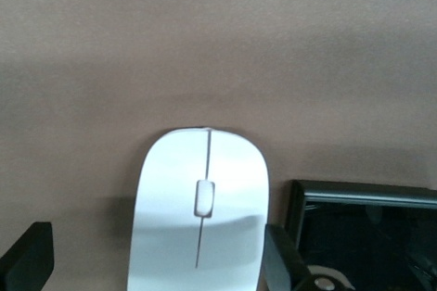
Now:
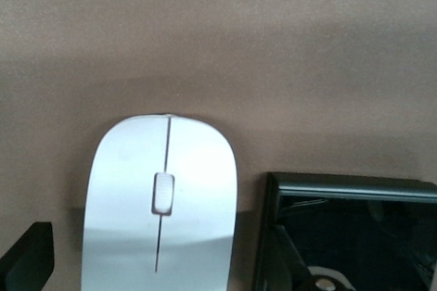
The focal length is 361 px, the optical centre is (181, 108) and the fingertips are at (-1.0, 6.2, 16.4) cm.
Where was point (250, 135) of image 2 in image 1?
[278, 146]
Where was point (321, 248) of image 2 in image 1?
[339, 249]
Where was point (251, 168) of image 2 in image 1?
[278, 176]
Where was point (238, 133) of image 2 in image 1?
[267, 144]
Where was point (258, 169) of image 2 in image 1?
[284, 176]
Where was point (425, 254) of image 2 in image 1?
[434, 256]
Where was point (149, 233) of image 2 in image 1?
[191, 233]
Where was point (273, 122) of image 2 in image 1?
[298, 135]
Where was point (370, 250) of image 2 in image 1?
[384, 251]
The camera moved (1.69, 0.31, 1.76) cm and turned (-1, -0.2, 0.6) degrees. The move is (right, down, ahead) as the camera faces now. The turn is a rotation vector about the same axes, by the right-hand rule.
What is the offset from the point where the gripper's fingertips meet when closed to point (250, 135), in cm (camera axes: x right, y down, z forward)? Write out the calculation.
Same point in image 1: (278, 146)
Lens distortion: small
Corrected for the turn = (278, 146) rotated by (1, 0.2, -0.6) degrees = (280, 139)
Shift in x = 280 - 250 = 30 px
Pixels from centre = 280 - 181 = 99 px
Depth = (focal length * move right - pixels from centre * move ahead) / shift = (361 * 1.69 - 99 * 1.76) / 30 = (610.09 - 174.24) / 30 = 435.85 / 30 = 14.5 cm
Right of the camera = (x - centre x) * depth / focal length = (250 - 181) * 14.5 / 361 = 2.8 cm
Down from the camera = (y - centre y) * depth / focal length = (135 - 108) * 14.5 / 361 = 1.1 cm
From the fingertips = (right, down, depth) - fingertips = (2.8, 1.1, 14.5) - (-1.0, 6.2, 16.4) = (3.8, -5.1, -1.9) cm
Would closing now pinch that exact spot? no
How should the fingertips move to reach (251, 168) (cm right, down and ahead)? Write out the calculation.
Same point in image 1: (278, 176)
Lens distortion: small
Corrected for the turn = (278, 176) rotated by (1, 0.2, -0.6) degrees = (280, 169)
Shift in x = 280 - 251 = 29 px
Pixels from centre = 280 - 181 = 99 px
Depth = (focal length * move right - pixels from centre * move ahead) / shift = (361 * 1.69 - 99 * 1.76) / 29 = (610.09 - 174.24) / 29 = 435.85 / 29 = 15.0 cm
Right of the camera = (x - centre x) * depth / focal length = (251 - 181) * 15.0 / 361 = 2.9 cm
Down from the camera = (y - centre y) * depth / focal length = (168 - 108) * 15.0 / 361 = 2.5 cm
From the fingertips = (right, down, depth) - fingertips = (2.9, 2.5, 15.0) - (-1.0, 6.2, 16.4) = (3.9, -3.7, -1.4) cm
Would closing now pinch that exact spot? no
